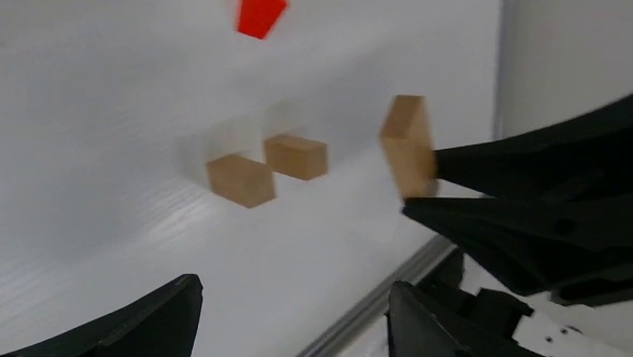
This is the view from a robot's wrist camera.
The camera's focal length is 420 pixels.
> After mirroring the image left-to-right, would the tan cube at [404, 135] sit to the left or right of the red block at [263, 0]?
left
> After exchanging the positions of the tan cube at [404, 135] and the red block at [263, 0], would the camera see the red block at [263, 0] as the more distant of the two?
no
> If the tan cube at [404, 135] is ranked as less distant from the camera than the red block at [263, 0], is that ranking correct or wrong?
correct
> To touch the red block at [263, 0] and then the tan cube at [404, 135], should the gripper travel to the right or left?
right
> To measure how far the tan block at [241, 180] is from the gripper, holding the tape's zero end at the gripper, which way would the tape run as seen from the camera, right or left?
left
